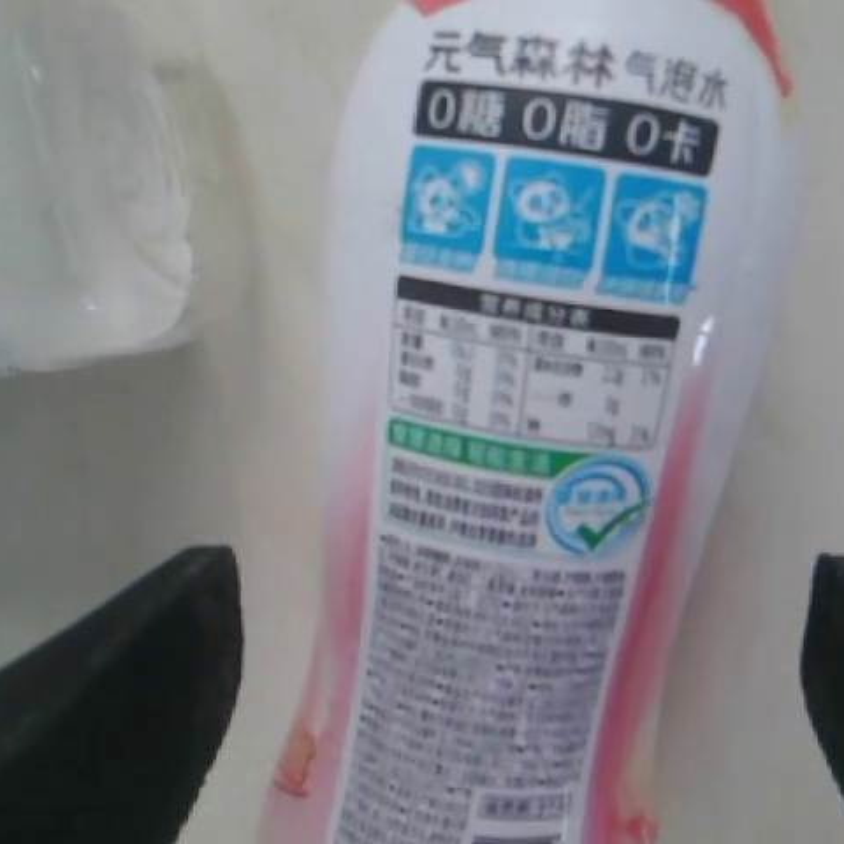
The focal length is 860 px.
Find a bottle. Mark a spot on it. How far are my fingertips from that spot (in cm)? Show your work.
Where the fingertips would meet: pixel (536, 613), depth: about 12.0 cm
Bottle: pixel (545, 440), depth: about 10.4 cm
Ahead = object depth - fingertip depth = 10.4 - 12.0 = -1.6 cm
Right of the fingertips: about 0.1 cm
Down from the fingertips: about -2.5 cm
Distance = sqrt(ahead^2 + right^2 + down^2) = sqrt((-1.6)^2 + 0.1^2 + (-2.5)^2) = 3.0 cm
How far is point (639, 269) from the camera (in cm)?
9.9
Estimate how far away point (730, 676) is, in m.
0.181
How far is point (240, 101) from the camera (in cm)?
16.3
